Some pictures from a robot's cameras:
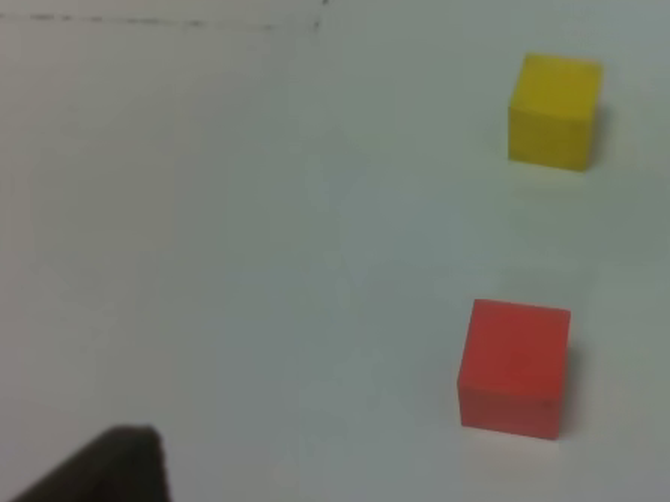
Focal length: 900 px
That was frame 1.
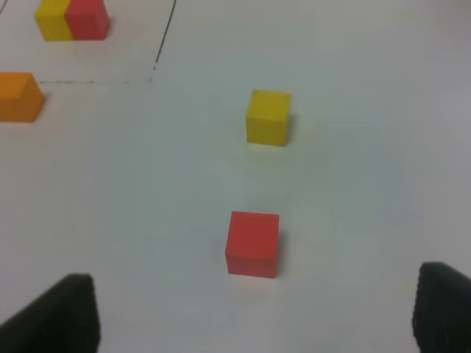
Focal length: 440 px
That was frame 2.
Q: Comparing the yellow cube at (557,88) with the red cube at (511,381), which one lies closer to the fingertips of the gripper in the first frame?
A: The red cube.
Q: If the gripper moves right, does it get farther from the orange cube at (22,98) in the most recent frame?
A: Yes.
